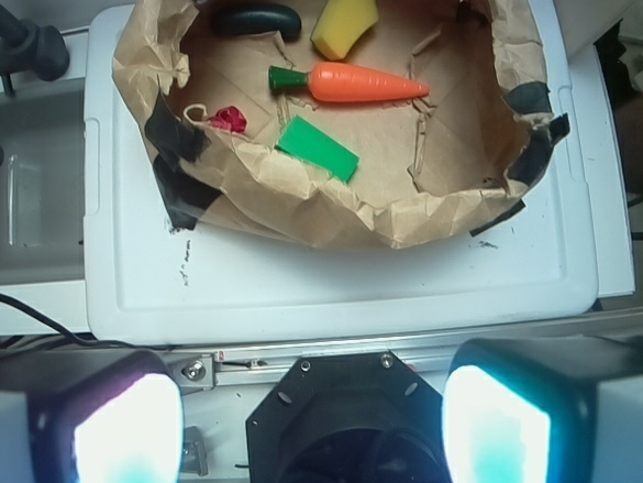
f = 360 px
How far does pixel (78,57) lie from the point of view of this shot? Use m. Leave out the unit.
0.28
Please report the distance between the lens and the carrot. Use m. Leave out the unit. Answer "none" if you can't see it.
0.27
